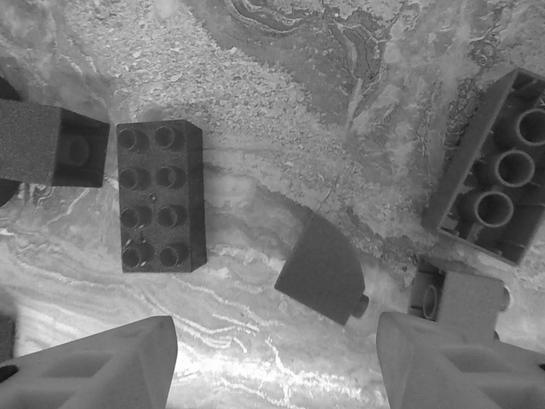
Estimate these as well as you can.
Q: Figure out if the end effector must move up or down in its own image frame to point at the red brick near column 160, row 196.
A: up
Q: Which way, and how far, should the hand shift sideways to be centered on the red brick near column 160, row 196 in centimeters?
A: 4.8 centimeters left
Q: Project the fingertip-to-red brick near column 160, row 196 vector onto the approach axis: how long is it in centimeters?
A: roughly 5.7 centimeters
